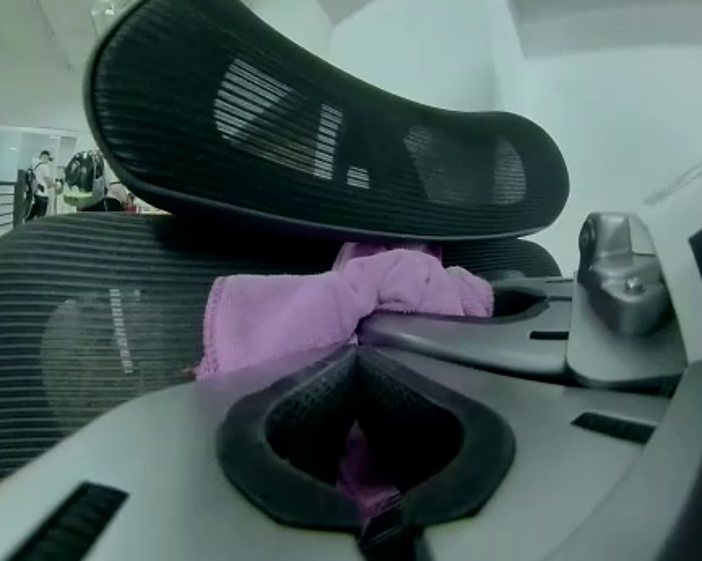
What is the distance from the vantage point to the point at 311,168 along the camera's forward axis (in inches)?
4.55

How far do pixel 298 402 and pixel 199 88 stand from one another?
0.124m

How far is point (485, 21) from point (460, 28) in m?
0.041

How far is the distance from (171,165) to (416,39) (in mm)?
459

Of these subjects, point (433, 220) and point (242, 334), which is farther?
point (433, 220)

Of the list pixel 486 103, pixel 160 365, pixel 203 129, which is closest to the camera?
pixel 203 129

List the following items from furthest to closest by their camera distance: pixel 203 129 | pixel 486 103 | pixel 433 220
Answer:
pixel 486 103
pixel 433 220
pixel 203 129

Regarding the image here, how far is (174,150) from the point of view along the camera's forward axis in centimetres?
7.1

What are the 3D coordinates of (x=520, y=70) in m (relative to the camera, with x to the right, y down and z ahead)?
(0.312, -0.357, 0.276)

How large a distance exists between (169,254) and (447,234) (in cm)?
17.5

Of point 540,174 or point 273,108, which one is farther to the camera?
point 540,174

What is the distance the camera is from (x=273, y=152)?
0.333 feet

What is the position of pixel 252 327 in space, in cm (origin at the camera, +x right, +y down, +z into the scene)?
(-4.5, 2.3, 11.1)

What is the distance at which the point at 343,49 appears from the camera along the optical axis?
413 millimetres

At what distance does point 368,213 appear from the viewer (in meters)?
0.136

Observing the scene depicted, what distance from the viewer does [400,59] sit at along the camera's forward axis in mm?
315

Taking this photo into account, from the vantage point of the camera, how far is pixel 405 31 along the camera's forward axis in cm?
29.1

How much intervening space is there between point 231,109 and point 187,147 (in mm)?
27

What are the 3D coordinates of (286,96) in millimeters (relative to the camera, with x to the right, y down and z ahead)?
(-34, -91, 98)

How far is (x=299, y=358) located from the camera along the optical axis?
0.344 feet

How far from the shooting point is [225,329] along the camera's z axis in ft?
0.359

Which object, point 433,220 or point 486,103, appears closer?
point 433,220

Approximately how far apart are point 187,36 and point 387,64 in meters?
0.440
